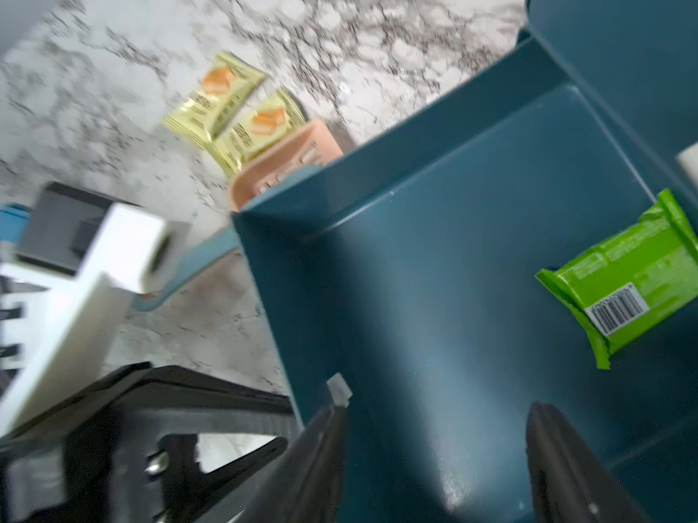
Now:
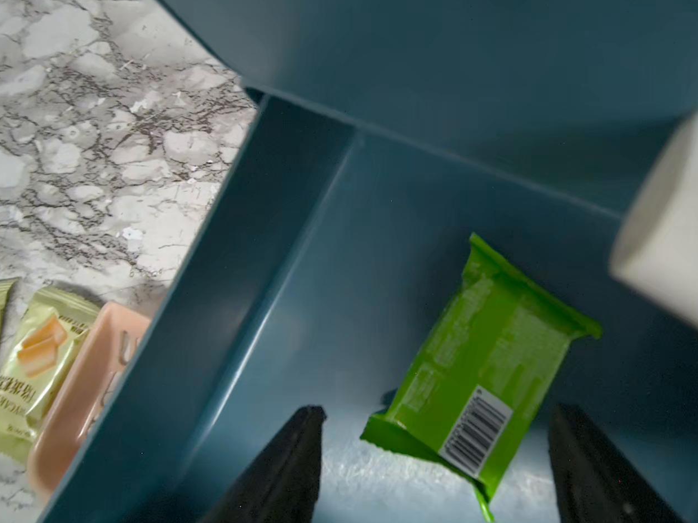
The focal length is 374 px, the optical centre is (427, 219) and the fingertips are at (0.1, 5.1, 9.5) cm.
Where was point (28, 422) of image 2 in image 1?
[241, 157]
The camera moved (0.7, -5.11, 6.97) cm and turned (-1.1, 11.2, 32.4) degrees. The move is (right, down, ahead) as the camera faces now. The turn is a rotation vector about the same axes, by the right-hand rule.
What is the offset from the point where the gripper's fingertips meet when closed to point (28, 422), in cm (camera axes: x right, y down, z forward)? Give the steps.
Match in image 1: (241, 157)
Lens distortion: small, but non-square pixels can throw off triangulation
Estimated depth ~ 20.8 cm
Right of the camera ~ -22.3 cm
Down from the camera ~ 10.6 cm
Offset = (right, down, depth) - fingertips = (-22.3, 10.6, 20.8) - (0.1, 5.1, 9.5) = (-22.4, 5.5, 11.3) cm
Would closing now pinch that exact spot? no
